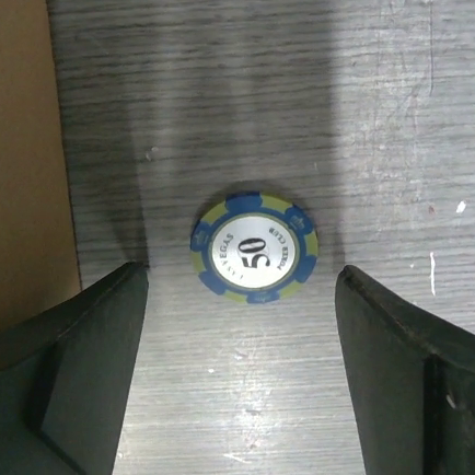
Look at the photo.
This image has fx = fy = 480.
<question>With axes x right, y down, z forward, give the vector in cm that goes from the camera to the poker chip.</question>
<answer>(0.2, 0.5, 14.4)</answer>
